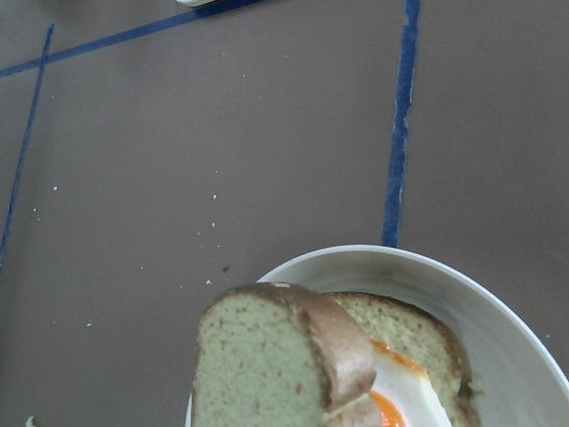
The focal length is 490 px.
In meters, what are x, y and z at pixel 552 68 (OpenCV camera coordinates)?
(0.126, -0.069, 0.226)

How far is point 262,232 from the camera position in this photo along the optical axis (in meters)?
0.31

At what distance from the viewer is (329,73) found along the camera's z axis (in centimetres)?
29.9

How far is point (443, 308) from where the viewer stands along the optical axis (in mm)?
218

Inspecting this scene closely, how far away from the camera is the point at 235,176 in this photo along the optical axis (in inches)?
12.90

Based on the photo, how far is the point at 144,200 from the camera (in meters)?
0.38

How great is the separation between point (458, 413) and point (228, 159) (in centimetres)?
21.2

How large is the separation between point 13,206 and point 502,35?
1.514ft

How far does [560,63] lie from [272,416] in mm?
201

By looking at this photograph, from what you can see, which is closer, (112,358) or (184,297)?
(184,297)

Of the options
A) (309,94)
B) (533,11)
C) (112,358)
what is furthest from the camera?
(112,358)

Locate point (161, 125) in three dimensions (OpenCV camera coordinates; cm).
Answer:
(-9.6, -6.8, 38.2)

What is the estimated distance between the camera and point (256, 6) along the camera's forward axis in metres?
0.35

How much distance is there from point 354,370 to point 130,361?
0.795 ft

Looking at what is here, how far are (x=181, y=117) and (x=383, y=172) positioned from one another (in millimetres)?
176

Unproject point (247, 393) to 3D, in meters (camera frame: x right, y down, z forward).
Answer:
(-0.013, 0.063, 0.172)

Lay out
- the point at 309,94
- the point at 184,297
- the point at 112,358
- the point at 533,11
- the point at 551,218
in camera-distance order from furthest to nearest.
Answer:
the point at 112,358 → the point at 184,297 → the point at 309,94 → the point at 533,11 → the point at 551,218

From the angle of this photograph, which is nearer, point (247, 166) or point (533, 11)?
point (533, 11)

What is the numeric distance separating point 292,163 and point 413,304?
0.12 metres

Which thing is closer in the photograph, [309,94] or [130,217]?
[309,94]

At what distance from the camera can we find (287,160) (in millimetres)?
306

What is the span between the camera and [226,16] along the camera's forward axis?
1.191 feet

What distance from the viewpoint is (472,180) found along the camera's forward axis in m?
0.24
